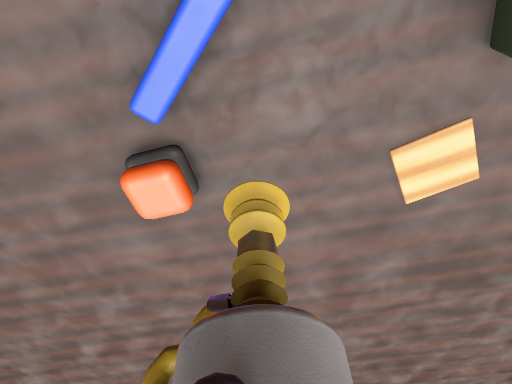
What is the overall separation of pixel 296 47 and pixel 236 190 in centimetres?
16.9

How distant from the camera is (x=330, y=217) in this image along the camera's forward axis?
34.7 centimetres

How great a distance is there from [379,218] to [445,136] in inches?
4.09

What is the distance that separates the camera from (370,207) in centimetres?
34.0

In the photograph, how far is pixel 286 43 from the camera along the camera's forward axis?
0.242 m

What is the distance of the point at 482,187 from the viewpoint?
12.85 inches

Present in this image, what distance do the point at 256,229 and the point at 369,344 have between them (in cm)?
48.8

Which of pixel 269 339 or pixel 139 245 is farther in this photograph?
pixel 139 245

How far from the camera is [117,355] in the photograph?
0.515 m

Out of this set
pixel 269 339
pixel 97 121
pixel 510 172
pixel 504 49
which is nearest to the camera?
pixel 269 339

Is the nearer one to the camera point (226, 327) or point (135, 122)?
point (226, 327)

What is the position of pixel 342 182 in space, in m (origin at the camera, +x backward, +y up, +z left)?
(-0.320, 0.009, -0.083)

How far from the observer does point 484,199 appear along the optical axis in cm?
33.6

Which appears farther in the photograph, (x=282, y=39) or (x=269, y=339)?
(x=282, y=39)

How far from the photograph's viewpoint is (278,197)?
119 millimetres

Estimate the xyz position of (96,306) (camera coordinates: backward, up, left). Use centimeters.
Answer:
(-43.6, -15.0, 21.0)

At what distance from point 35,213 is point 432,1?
393mm

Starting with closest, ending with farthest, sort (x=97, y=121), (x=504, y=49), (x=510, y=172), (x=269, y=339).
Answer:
(x=269, y=339) → (x=504, y=49) → (x=97, y=121) → (x=510, y=172)

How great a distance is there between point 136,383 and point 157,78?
0.554 meters

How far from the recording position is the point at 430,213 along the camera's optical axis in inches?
13.63

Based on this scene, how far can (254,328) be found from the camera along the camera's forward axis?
0.213ft

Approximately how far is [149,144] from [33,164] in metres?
0.111

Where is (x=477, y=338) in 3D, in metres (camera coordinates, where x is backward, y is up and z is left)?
(-0.502, -0.222, -0.336)
